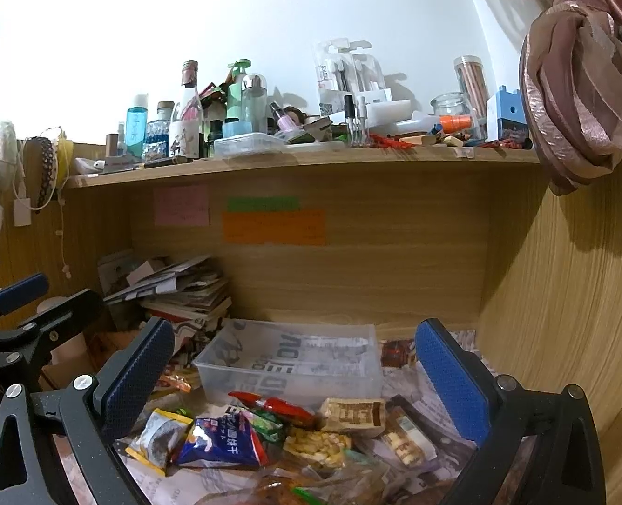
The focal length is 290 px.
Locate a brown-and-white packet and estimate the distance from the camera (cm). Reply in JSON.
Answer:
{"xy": [353, 415], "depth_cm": 28.7}

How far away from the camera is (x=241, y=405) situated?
374 millimetres

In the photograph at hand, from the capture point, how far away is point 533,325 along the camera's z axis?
29.6 centimetres

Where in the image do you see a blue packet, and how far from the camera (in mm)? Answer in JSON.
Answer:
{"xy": [220, 443], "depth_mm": 247}

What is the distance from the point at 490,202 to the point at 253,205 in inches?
17.91

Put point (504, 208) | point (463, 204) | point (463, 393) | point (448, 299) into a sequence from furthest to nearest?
point (448, 299)
point (463, 204)
point (504, 208)
point (463, 393)

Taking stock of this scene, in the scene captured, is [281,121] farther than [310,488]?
Yes

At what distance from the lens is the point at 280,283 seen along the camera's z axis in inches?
22.38

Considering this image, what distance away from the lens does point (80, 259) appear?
441 millimetres

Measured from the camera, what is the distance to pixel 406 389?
1.312 feet

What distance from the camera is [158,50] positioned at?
51.2cm

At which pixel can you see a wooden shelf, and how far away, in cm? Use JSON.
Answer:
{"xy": [302, 157], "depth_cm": 29.5}

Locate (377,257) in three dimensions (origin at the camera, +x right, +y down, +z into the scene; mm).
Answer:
(123, 9, 524)

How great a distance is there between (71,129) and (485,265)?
3.806 ft

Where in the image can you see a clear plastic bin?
(297,364)

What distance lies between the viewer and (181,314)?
0.507 metres

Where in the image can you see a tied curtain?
(581, 105)

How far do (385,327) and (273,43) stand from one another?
626mm

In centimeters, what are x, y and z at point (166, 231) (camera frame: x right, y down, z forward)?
(-32.4, -4.7, 59.1)

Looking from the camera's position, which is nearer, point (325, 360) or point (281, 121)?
point (281, 121)

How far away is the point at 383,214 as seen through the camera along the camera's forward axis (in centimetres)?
50.5

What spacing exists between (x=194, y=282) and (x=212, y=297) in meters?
0.047

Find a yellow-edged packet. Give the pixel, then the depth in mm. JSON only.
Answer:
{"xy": [160, 438], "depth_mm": 237}
